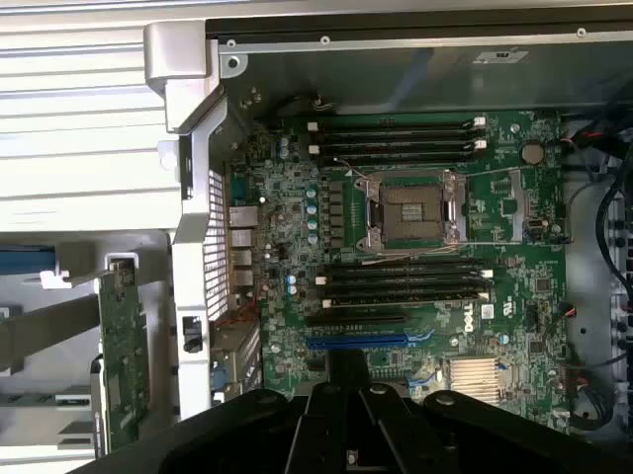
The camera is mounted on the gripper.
1. If a pan meant to centre the CPU socket went the right way but far too far, which edge of the view would the CPU socket drift toward, left or right?
left
2. If this image were split down the middle into two tiles, which tile would hold the CPU socket, right or left?
right
